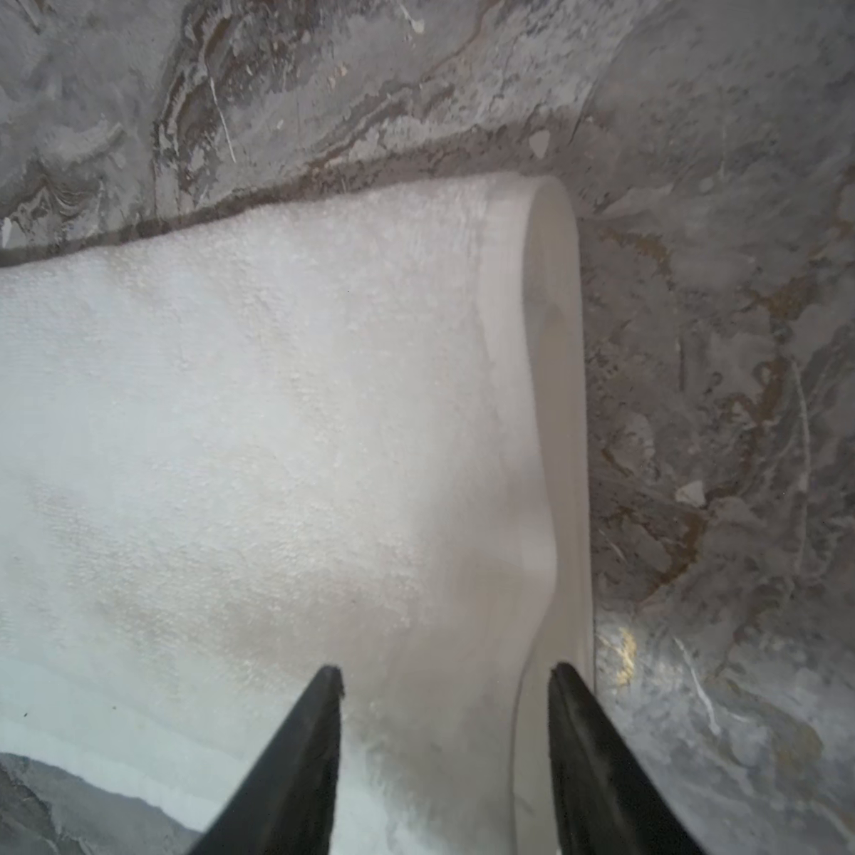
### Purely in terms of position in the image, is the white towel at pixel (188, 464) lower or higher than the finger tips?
In the image, the white towel at pixel (188, 464) appears higher than the finger tips.

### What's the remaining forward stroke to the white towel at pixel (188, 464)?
Roughly 6.7 centimetres ahead of the tips.

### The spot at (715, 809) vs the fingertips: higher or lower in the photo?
The spot at (715, 809) is lower in the photo.

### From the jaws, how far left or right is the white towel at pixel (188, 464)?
7.9 centimetres left or so.

